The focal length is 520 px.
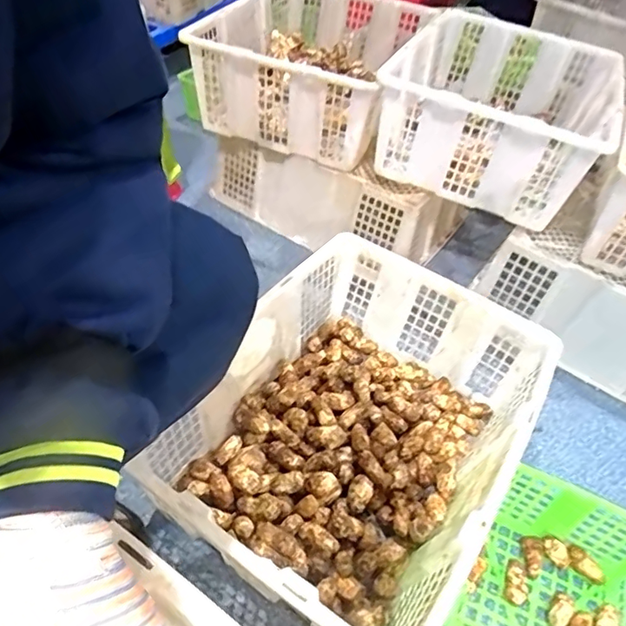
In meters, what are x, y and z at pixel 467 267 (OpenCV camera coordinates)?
(0.301, -0.087, 1.026)

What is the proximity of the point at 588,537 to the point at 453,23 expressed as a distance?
3.133ft

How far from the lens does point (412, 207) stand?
2.808 ft

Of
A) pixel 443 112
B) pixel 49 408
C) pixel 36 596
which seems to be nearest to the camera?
pixel 36 596

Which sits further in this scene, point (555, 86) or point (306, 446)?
point (555, 86)

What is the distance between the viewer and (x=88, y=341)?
0.814 ft

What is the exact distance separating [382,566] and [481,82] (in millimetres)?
927

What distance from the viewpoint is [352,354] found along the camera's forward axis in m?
0.804

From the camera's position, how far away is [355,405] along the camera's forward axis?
715 millimetres

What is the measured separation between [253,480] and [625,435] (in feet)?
1.829

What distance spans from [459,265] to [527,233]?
22.1cm

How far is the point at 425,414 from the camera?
733 mm

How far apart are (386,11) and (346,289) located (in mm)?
602

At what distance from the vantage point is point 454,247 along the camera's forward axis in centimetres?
105.2

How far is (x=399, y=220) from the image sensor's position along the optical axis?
88.0cm

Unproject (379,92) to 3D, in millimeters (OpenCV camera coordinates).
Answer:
(98, -325, 781)

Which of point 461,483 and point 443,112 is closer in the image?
point 461,483

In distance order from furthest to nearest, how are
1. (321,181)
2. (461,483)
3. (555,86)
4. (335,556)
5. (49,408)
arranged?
1. (555,86)
2. (321,181)
3. (461,483)
4. (335,556)
5. (49,408)

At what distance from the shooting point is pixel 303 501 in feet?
2.042

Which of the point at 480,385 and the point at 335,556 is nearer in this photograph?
the point at 335,556

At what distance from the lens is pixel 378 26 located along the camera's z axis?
3.524ft

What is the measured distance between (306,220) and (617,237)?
0.509 meters

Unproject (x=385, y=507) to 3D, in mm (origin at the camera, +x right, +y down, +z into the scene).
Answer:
(90, 240, 635)
